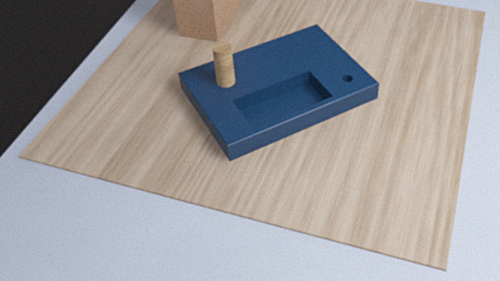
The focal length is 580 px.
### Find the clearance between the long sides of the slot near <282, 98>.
3.6 centimetres.

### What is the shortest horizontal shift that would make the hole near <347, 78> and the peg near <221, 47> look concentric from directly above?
9.6 centimetres.

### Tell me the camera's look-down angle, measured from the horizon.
46 deg.

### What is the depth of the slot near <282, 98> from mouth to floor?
1.4 centimetres.

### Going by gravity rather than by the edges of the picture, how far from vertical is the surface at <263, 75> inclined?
90 deg.

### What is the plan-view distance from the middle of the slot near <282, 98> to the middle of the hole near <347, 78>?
5.6 centimetres.

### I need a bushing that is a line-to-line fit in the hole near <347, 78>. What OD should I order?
0.9 centimetres.

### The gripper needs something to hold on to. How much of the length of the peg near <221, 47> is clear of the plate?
3.4 centimetres.

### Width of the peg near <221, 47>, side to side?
1.4 centimetres.

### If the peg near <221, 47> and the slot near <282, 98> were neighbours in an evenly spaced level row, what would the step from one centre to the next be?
5.0 centimetres.

